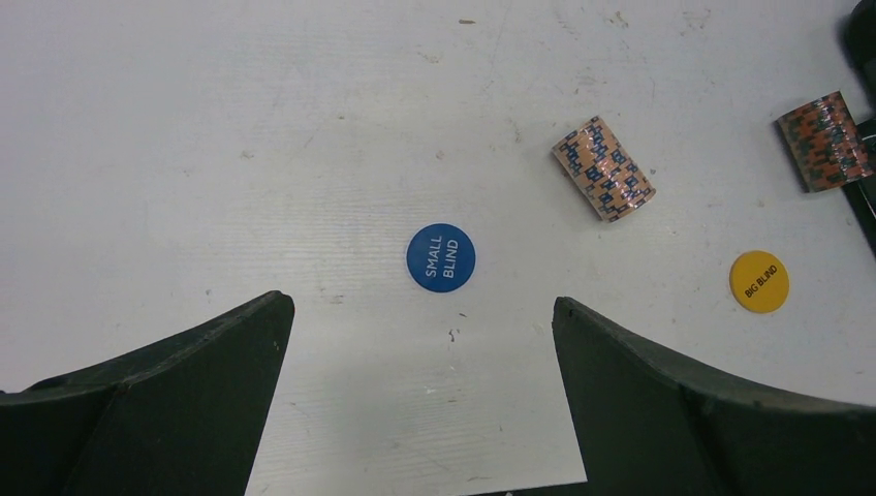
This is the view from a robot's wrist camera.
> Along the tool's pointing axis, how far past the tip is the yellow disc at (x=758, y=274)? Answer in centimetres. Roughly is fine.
13 cm.
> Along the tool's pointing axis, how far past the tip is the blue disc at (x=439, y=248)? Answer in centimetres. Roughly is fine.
12 cm.
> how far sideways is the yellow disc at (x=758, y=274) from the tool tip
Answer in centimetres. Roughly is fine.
25 cm right.
